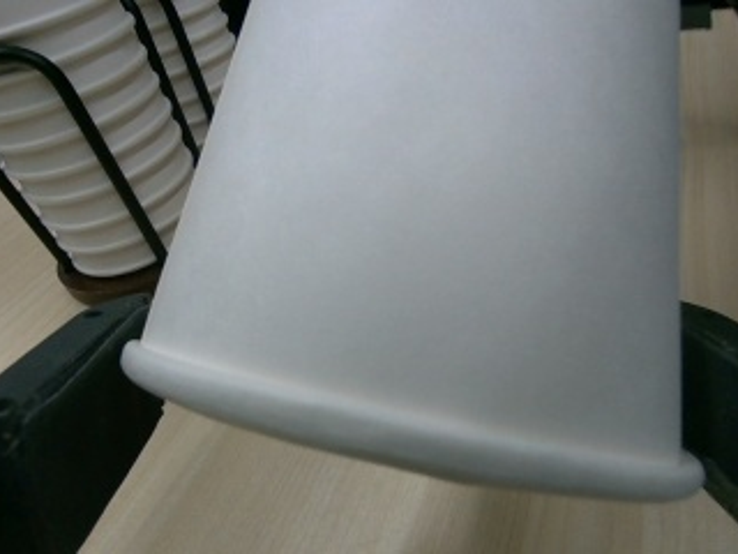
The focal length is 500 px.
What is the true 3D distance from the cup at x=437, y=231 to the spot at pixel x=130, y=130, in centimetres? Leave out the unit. 21.9
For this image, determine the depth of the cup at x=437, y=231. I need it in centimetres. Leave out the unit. 5.4
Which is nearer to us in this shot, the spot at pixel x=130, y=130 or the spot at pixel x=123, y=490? spot at pixel x=123, y=490
